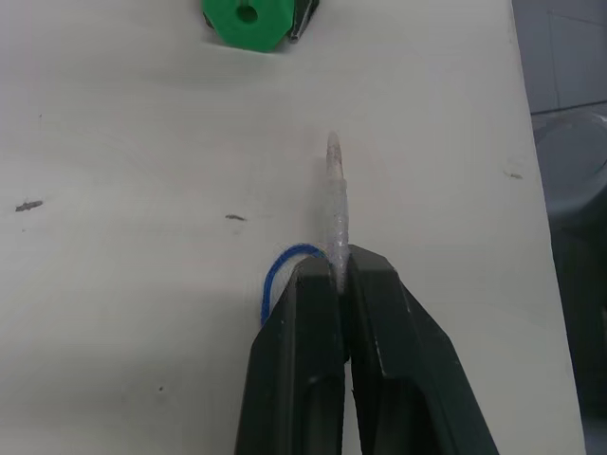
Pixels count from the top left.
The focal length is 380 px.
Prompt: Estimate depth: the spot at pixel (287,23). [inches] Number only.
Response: 5.2

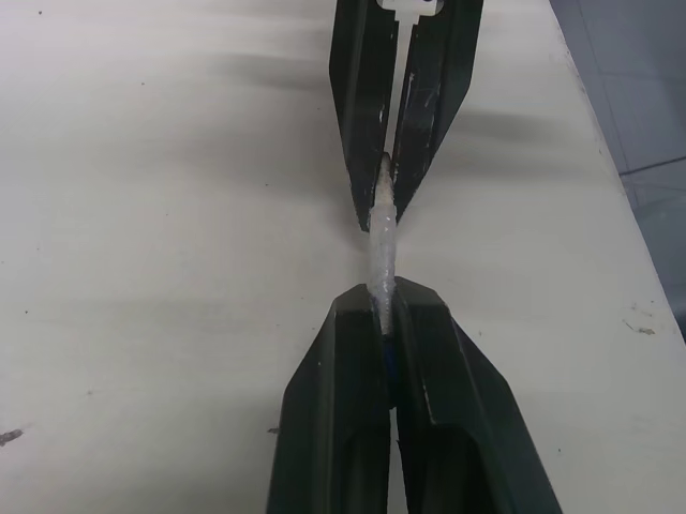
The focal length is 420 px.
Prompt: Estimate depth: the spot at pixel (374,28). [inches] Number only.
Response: 4.1

